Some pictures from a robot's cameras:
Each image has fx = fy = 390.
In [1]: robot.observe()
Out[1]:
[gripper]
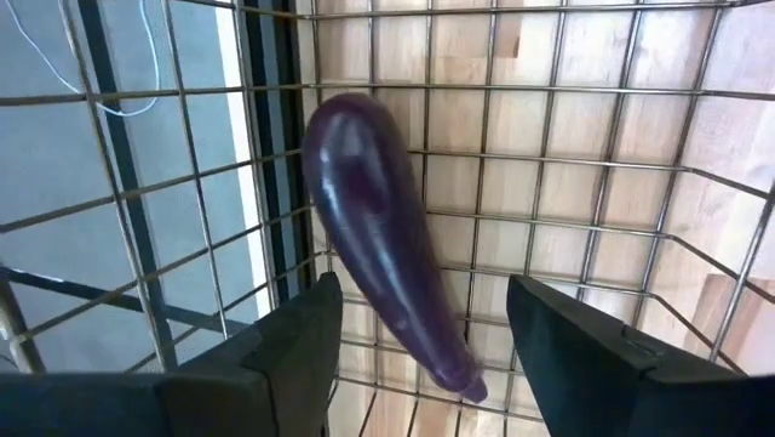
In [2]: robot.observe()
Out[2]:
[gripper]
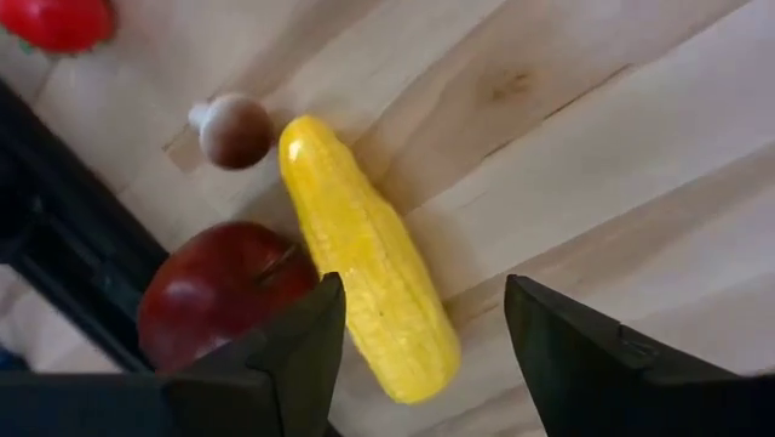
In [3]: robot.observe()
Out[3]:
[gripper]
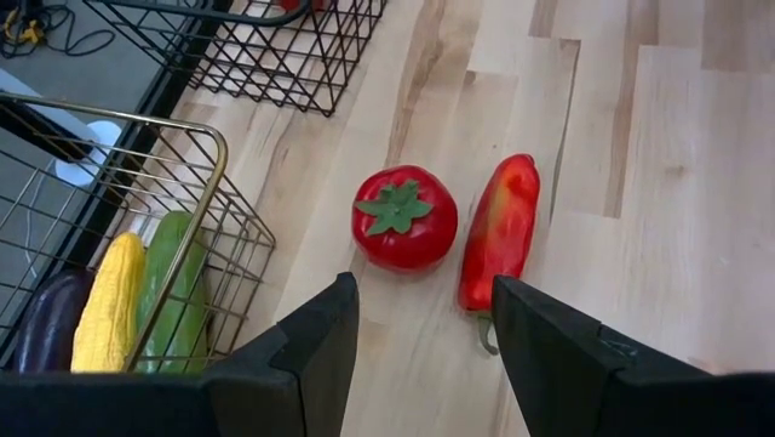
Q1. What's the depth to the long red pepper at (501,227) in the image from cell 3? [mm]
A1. 245 millimeters

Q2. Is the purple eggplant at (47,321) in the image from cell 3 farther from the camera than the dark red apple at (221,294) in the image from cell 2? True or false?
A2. true

